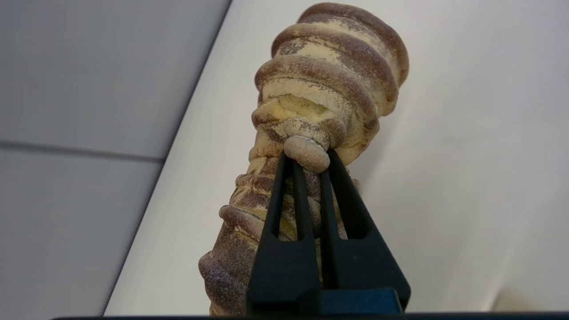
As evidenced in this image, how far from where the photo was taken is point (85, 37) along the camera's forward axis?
18.5cm

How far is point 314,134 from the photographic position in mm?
102

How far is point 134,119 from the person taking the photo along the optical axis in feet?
0.788

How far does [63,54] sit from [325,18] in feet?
0.556

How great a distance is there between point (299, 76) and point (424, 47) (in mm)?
166

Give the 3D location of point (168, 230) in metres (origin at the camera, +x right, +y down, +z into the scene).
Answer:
(-0.116, 0.064, 0.276)

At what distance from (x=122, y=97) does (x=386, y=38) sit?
201mm

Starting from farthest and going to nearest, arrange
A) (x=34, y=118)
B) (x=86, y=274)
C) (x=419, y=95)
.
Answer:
(x=86, y=274) → (x=419, y=95) → (x=34, y=118)

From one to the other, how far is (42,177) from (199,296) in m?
0.157

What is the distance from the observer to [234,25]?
0.271 m

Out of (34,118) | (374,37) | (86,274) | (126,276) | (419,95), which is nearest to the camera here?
(374,37)

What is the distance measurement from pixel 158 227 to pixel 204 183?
0.067 metres

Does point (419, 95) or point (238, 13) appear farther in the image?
point (238, 13)

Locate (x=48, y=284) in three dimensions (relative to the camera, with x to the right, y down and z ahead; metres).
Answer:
(-0.194, 0.097, 0.229)

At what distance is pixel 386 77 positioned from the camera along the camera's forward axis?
113mm

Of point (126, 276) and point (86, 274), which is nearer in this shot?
point (86, 274)

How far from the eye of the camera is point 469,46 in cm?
21.4

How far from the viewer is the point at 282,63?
10.7 cm

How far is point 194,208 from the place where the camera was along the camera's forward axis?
26.9 cm

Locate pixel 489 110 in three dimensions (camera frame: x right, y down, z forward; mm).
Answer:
(147, -39, 208)

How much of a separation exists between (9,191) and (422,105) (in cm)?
29.2

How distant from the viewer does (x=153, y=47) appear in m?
0.229

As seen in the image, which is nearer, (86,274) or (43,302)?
(43,302)
